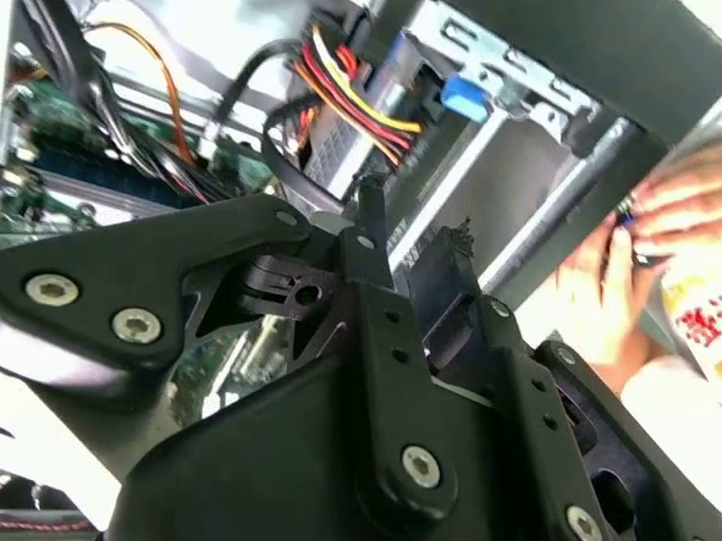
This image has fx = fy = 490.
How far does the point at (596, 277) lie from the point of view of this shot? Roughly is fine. 0.44 meters
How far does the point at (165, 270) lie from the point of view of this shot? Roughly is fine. 0.08 meters
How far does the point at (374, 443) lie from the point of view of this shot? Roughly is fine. 0.06 meters
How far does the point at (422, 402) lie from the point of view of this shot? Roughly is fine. 0.07 meters
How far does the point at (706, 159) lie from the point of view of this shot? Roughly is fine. 0.39 meters
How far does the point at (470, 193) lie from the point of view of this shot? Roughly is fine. 0.29 meters
